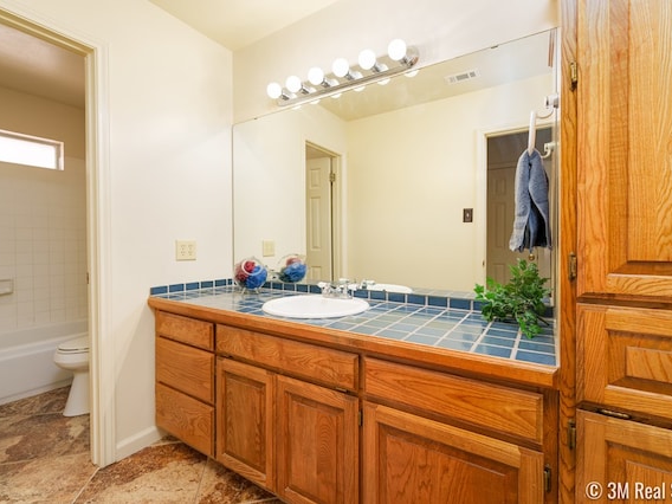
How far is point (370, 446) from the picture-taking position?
1058 millimetres

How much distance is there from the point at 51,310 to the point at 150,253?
1.82 m

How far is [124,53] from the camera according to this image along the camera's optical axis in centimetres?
168

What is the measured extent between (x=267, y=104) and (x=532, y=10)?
1.38 meters

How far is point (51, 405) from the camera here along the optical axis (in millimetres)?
2331

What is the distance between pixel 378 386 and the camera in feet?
3.41

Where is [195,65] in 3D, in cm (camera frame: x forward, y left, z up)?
(198, 82, 109)

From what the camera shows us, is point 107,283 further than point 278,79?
No

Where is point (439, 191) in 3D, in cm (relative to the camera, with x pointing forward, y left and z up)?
(153, -47, 28)

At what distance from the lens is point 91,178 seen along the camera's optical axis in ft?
5.23

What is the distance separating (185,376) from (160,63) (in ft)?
5.37

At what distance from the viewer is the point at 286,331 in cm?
122

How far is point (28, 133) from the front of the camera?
272 centimetres

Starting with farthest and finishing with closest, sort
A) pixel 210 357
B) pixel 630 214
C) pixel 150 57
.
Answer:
pixel 150 57, pixel 210 357, pixel 630 214

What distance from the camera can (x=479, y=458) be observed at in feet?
2.91

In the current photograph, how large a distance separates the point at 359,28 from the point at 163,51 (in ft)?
3.47

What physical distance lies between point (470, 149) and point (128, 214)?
1.65m

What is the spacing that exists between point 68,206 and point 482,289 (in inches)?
132

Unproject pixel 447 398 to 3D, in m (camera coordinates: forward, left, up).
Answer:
(0.91, -0.30, -0.40)

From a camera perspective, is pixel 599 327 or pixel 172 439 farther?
pixel 172 439

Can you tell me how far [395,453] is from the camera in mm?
1016

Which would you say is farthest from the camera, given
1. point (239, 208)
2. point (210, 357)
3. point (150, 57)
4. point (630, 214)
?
point (239, 208)

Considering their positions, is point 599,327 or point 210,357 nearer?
point 599,327
